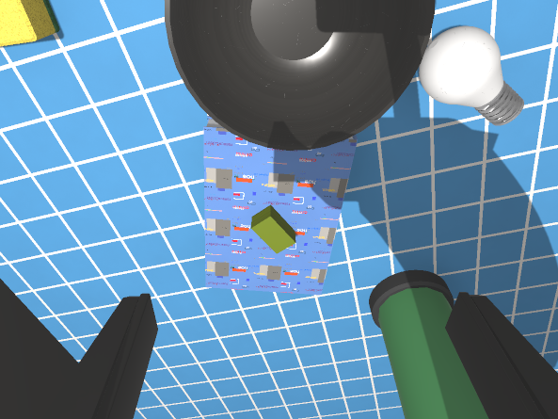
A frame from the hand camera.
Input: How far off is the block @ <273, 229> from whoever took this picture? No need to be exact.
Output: about 33 cm
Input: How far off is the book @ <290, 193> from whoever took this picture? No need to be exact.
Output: about 33 cm
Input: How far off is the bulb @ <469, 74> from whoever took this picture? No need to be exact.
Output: about 25 cm
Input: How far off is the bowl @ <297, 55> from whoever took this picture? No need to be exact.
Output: about 29 cm
